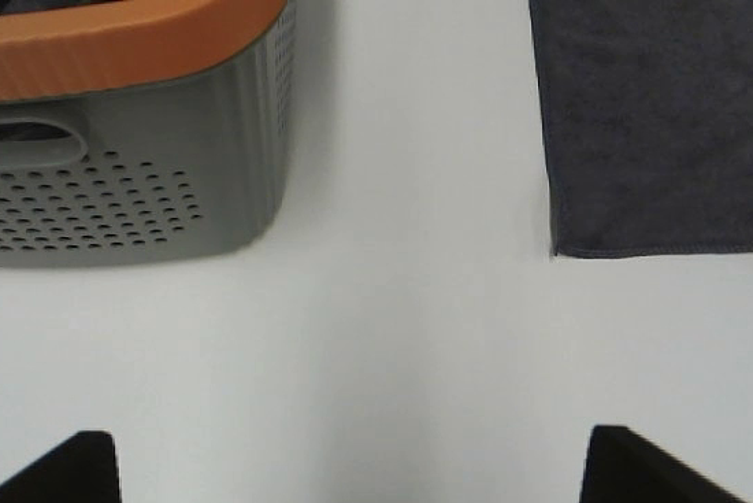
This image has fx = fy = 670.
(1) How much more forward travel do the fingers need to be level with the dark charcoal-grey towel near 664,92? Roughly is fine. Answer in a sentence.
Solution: In the pointing direction, the distance still to close between the jaws and the dark charcoal-grey towel near 664,92 is 33 cm.
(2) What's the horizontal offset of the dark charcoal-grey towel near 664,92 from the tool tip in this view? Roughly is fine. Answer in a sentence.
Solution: Compared with the fingertips, the dark charcoal-grey towel near 664,92 sits off to the side by 20 cm right.
